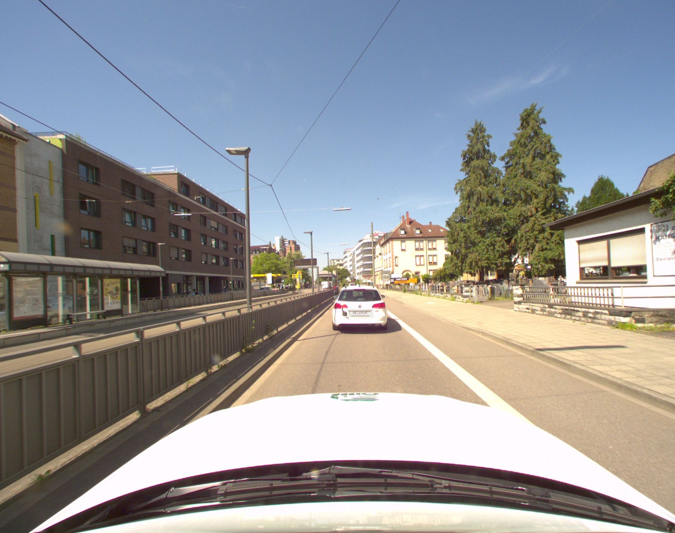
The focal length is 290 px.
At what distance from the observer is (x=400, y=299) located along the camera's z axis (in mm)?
24546

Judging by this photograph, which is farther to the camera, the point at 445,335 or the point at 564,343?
the point at 445,335

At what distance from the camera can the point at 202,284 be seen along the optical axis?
165 feet

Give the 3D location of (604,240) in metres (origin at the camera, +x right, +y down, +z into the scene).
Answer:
(9.25, -0.87, 9.84)

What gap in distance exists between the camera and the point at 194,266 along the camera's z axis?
4401cm

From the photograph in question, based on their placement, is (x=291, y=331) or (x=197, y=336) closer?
(x=197, y=336)

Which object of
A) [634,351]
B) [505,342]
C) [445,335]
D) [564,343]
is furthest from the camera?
[445,335]

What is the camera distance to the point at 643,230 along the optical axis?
8328mm

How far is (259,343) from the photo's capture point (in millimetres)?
6849

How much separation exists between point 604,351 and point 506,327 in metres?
3.02

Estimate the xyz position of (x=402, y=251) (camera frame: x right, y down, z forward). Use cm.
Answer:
(1460, -328, 6549)

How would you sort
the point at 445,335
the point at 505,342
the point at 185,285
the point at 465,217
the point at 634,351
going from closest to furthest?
the point at 634,351, the point at 505,342, the point at 445,335, the point at 465,217, the point at 185,285

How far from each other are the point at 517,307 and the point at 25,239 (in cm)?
3166

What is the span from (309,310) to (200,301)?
15.1 m

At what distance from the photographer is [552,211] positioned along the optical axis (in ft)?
80.9

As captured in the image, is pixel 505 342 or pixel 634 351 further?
pixel 505 342

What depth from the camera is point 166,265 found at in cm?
3751

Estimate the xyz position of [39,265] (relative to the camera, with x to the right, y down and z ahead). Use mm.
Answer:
(-11229, -3, 11688)

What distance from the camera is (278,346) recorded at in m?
6.62

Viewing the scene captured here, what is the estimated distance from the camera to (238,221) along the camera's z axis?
62.1 meters

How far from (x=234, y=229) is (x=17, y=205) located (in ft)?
124

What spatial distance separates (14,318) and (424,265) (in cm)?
6296

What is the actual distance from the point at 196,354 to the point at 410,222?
69.9m
